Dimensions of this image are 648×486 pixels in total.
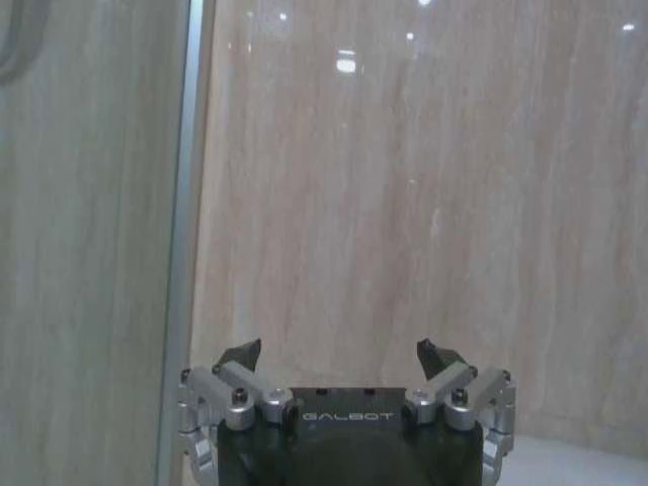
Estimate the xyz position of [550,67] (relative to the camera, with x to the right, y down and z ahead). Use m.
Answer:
(0.379, -0.236, 0.553)

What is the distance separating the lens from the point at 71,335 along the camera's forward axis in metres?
0.58

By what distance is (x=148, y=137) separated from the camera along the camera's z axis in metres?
0.57

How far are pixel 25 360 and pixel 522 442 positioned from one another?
0.86m

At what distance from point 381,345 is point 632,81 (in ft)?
1.78

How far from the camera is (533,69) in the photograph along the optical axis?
554 mm

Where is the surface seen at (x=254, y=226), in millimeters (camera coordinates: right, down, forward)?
(-134, -33, 586)

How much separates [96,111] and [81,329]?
29.5 centimetres

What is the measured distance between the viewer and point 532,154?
0.56 m

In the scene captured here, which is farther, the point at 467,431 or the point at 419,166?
the point at 419,166

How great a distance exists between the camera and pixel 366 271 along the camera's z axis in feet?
1.89

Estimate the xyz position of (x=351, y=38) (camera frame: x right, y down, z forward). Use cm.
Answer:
(4.0, -28.2, 57.5)

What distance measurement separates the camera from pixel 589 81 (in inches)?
21.67

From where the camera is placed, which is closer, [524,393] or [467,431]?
[467,431]

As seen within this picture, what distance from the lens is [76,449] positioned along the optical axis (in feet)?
1.85

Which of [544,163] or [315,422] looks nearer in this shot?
[315,422]

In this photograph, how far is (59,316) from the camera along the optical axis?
586 millimetres

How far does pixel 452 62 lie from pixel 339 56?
196mm

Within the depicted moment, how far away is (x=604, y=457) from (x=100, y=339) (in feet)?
2.73

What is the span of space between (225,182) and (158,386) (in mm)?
288

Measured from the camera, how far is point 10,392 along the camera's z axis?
0.59 m
